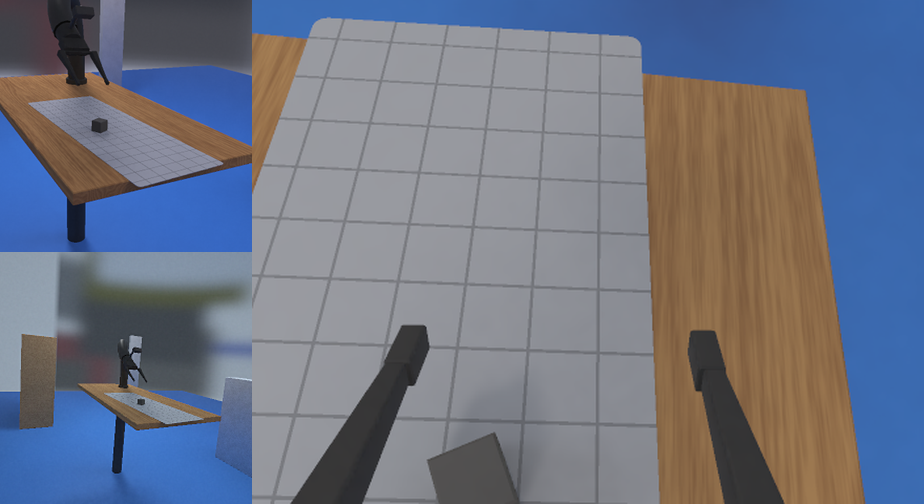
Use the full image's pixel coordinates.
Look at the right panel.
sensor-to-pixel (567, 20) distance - 1589 millimeters
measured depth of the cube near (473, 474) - 250 millimeters
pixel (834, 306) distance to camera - 337 millimeters
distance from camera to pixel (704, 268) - 344 millimeters
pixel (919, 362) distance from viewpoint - 1167 millimeters
